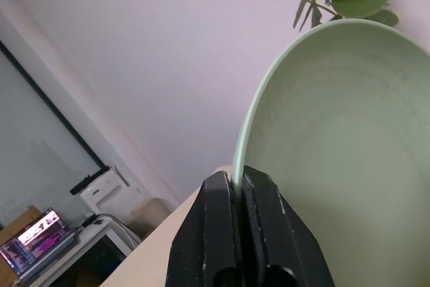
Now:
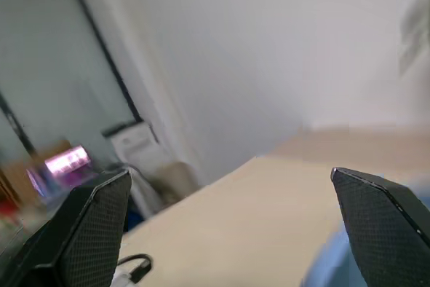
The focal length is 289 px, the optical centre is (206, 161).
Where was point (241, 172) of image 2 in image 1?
hidden
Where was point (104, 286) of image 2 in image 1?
on the gripper
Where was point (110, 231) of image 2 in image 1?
on the gripper
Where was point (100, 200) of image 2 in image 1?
on the gripper
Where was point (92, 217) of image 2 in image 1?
on the gripper
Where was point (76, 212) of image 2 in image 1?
on the gripper
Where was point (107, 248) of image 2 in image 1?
on the gripper
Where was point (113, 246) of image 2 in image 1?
on the gripper
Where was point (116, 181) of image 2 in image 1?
on the gripper
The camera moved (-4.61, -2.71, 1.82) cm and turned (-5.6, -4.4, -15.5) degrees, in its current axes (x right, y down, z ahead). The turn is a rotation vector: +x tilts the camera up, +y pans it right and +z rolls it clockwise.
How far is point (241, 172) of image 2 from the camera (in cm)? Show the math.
In image 1: hidden, so can't triangulate
Depth ≈ 80.9 cm
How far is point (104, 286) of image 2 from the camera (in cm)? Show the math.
In image 1: it moves with the camera, so can't triangulate
Depth ≈ 7.5 cm
